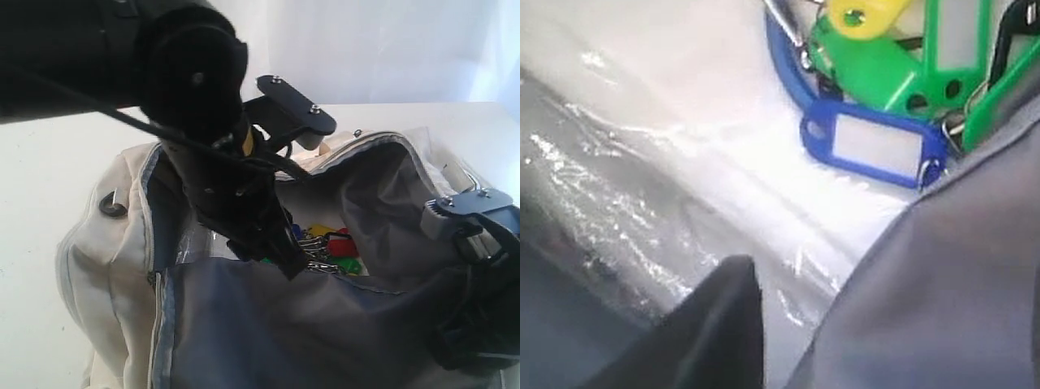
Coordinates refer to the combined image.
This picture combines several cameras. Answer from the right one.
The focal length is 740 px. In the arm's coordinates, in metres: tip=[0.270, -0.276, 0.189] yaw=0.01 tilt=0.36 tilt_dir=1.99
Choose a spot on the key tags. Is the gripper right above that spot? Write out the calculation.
Key tags: pixel (961, 23)
Going straight down, the gripper lands at: (935, 225)
Gap right in the picture ≈ 0.005 m
Gap up in the picture ≈ 0.055 m
Picture right, in the arm's axes = (cos(yaw), sin(yaw)) = (cos(0.01), sin(0.01)) = (1.000, 0.010)
Picture up, in the arm's axes = (-sin(yaw), cos(yaw)) = (-0.010, 1.000)
Move = gap right · picture right + gap up · picture up = 0.005 · (1.000, 0.010) + 0.055 · (-0.010, 1.000) = (0.004, 0.055) m
Goal = tip + move = (0.270, -0.276) + (0.004, 0.055) = (0.274, -0.221) m
Length of the move = √(0.004² + 0.055²) = 0.055 m
Lined up (within 0.02 m)? 0.055 ≥ 0.02, so no
